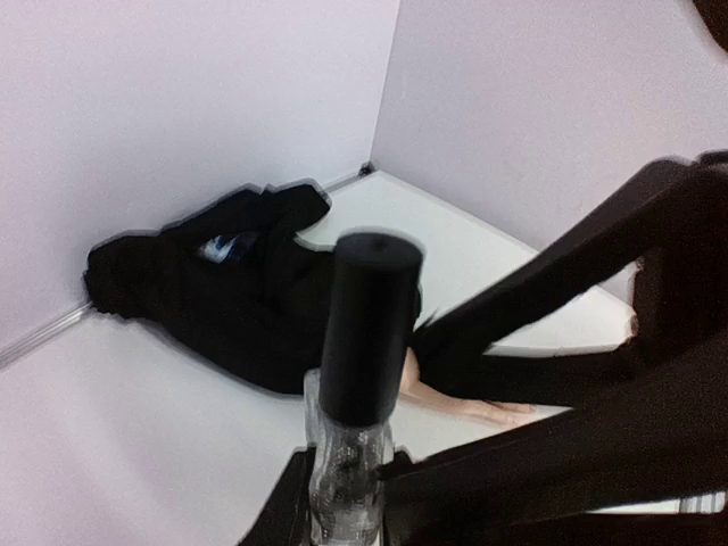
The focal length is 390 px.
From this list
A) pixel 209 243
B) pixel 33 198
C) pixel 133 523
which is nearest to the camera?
pixel 133 523

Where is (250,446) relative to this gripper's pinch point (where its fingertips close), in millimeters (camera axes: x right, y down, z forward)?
(-94, 112, 224)

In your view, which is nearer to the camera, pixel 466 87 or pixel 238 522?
pixel 238 522

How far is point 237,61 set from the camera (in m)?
0.447

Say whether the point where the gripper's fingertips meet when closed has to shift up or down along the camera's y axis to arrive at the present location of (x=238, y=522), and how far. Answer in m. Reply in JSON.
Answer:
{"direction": "down", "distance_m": 0.159}

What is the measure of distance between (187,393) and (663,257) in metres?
0.386

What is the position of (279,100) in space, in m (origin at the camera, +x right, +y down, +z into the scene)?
(-0.113, -0.250, 0.544)

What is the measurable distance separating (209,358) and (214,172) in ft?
0.914

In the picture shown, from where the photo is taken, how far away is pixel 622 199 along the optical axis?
7.9 cm

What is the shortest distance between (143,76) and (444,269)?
0.481m

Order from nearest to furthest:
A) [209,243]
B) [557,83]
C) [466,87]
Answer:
1. [209,243]
2. [557,83]
3. [466,87]

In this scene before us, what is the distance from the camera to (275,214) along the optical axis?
1.658 ft

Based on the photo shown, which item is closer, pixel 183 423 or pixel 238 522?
pixel 238 522

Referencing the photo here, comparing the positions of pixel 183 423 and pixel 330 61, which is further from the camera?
pixel 330 61

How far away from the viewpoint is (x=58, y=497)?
0.229 metres

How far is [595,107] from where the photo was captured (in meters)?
0.519

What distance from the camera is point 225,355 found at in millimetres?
358

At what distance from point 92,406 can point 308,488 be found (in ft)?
1.170

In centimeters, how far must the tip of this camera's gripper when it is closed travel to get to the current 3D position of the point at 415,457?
27.7

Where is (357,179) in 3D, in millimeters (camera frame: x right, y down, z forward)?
(7, -177, 779)

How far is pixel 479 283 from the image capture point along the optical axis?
0.556 metres

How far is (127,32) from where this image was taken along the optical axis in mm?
312

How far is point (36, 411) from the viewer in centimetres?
28.3

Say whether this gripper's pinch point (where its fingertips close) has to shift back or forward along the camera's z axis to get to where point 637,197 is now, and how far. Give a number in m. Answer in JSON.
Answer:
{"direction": "back", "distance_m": 0.017}

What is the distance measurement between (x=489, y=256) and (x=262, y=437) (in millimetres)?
459

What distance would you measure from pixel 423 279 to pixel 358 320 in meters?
0.492

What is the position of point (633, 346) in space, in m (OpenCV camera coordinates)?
(0.081, 0.024, 0.091)
